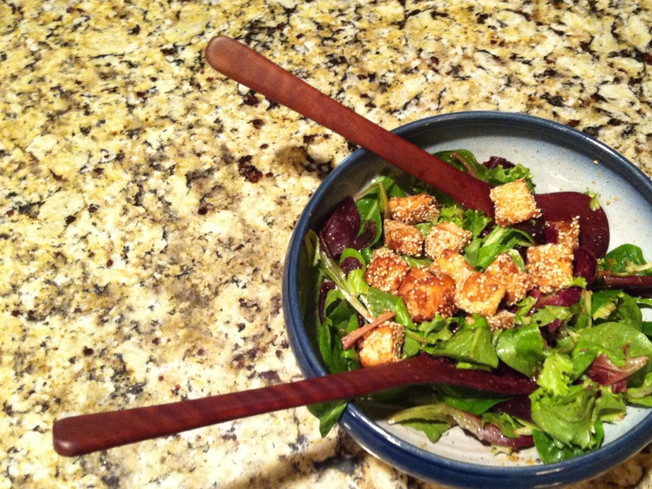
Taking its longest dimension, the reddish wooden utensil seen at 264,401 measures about 9 inches.
